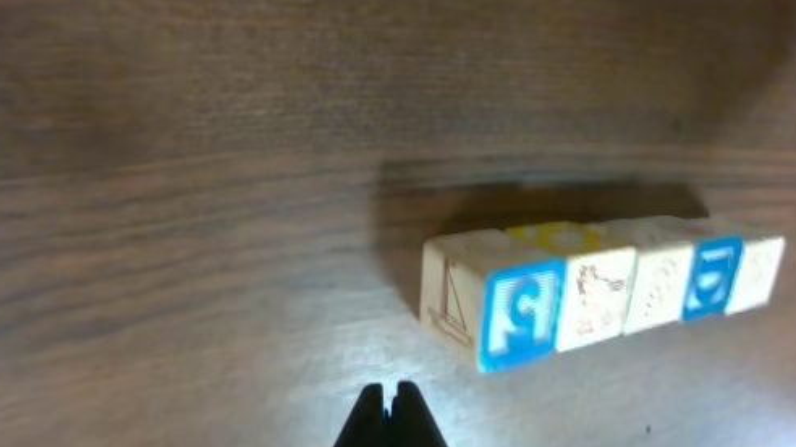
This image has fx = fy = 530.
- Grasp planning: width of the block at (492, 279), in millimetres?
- approx. 40 millimetres
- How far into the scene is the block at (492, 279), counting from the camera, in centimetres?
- approx. 13.7 centimetres
